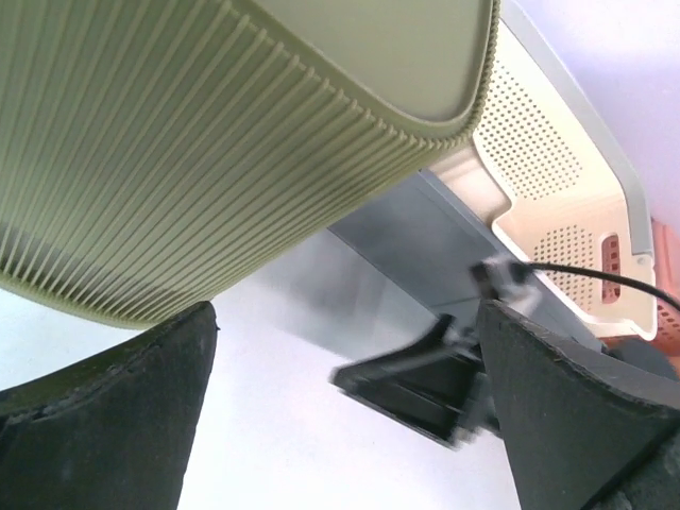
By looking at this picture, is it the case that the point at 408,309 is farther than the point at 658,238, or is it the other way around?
the point at 658,238

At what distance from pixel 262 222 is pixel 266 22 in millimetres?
98

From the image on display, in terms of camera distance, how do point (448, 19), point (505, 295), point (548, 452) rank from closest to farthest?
1. point (548, 452)
2. point (448, 19)
3. point (505, 295)

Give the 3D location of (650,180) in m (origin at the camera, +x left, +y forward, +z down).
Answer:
(-0.486, 0.696, -0.117)

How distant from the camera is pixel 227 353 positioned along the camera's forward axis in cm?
40.1

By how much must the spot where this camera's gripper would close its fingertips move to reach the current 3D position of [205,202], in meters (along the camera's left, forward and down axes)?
(0.061, 0.052, -0.041)

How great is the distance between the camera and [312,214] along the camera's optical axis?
0.659ft

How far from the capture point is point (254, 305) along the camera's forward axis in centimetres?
42.9

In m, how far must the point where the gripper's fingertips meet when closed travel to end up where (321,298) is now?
0.33

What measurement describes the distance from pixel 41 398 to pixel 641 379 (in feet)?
0.34

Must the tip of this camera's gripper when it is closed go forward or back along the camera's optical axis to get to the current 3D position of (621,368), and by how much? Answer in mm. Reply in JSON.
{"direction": "back", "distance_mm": 60}

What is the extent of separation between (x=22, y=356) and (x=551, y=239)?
65.5 centimetres

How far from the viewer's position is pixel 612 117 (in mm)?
617

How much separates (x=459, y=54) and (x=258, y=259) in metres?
0.14

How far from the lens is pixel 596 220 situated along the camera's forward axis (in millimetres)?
637

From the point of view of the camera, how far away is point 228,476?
1.236 ft

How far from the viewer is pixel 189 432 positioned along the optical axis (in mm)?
124

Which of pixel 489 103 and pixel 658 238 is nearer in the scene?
pixel 489 103

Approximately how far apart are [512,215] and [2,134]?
2.225ft

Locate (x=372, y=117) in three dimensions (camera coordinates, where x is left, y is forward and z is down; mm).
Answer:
(-11, 148, -45)

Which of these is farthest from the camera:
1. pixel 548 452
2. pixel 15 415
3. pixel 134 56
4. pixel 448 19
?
pixel 448 19

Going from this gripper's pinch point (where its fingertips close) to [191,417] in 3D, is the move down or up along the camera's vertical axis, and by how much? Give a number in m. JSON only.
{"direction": "down", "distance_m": 0.026}

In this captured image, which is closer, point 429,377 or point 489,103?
point 429,377

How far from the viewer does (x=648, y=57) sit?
53.4 centimetres

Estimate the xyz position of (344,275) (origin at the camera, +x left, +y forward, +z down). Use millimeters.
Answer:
(-5, 503, 23)

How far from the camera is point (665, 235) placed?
0.72 m

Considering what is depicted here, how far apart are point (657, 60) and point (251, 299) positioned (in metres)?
0.55
